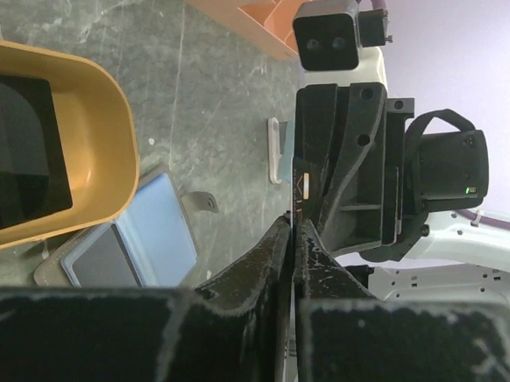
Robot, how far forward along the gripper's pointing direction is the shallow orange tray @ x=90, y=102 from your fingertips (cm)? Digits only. 12.4
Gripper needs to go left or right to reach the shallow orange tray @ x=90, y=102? left
